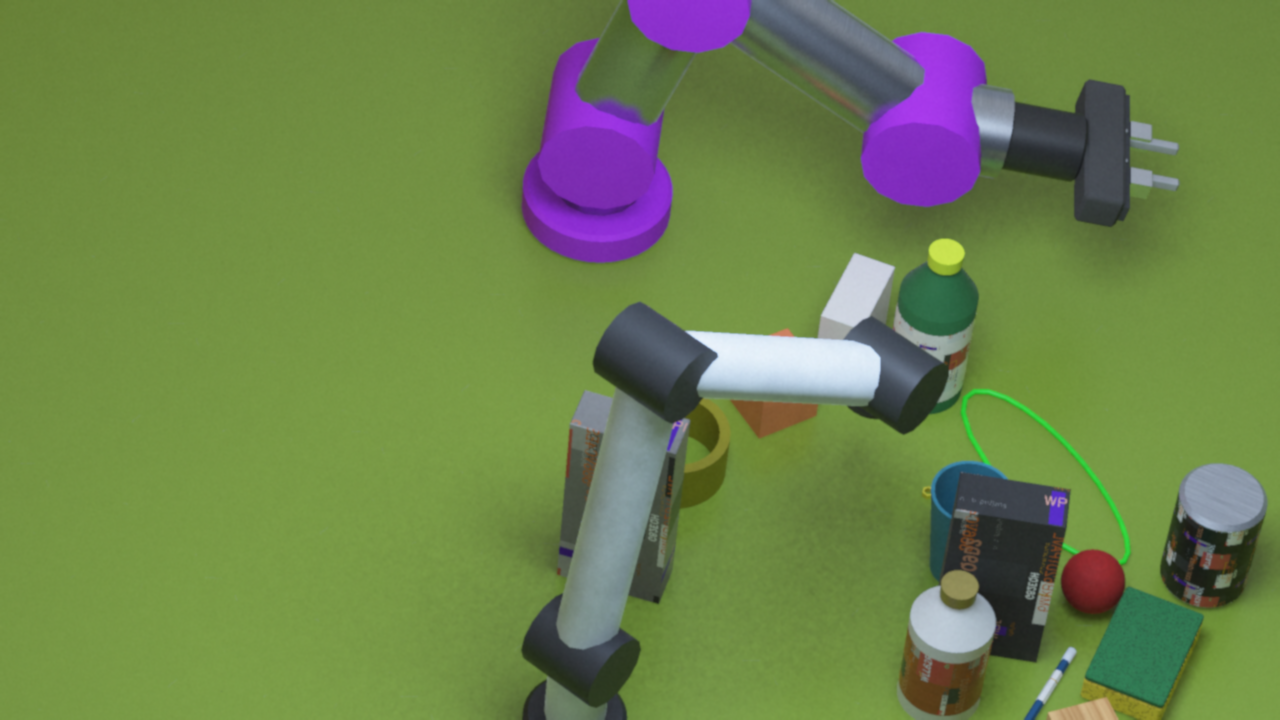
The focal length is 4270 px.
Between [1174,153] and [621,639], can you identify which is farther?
[1174,153]

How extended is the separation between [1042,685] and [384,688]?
54.5 cm

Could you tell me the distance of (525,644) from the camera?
3.372m

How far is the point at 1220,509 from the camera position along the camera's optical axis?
3533mm

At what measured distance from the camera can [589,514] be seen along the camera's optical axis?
327.6 centimetres

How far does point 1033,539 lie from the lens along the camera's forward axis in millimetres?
3435

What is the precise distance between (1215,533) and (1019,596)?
0.577 feet

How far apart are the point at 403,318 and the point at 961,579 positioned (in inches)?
24.18

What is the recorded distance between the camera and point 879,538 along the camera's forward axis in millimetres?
3630

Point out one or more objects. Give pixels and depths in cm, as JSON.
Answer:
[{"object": "box", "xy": [1009, 554], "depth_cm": 345.4}, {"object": "ball", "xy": [1093, 581], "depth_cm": 355.3}]

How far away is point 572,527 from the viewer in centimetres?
352.8

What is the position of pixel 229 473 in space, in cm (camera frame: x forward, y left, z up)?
(363.0, 34.9, -9.7)

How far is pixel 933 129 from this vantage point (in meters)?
3.643

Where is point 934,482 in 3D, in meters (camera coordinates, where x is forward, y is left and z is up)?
(3.546, -0.245, -0.102)

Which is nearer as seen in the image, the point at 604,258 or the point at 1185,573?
the point at 1185,573

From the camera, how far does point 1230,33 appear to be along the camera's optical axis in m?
4.072

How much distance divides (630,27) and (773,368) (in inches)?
21.22

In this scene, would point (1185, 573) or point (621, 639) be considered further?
point (1185, 573)
